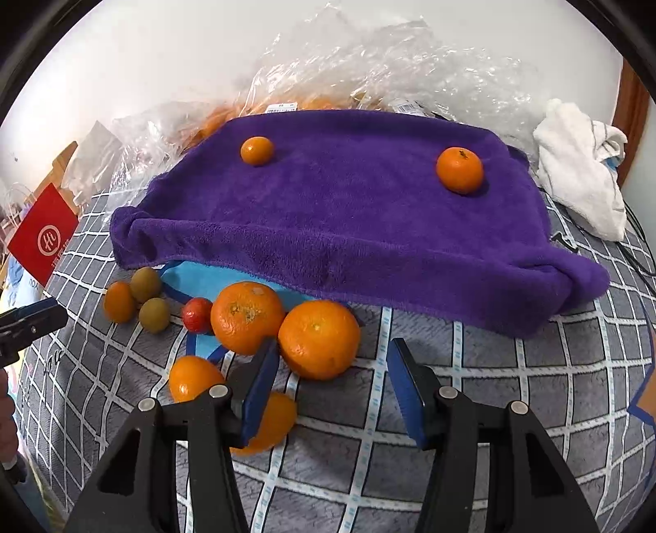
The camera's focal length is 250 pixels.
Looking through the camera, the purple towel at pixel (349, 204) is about 19.1 cm away.
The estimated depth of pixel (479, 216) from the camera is 17.3 cm.
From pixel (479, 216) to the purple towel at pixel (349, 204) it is 10.7 cm.
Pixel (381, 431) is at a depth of 10.5 cm.
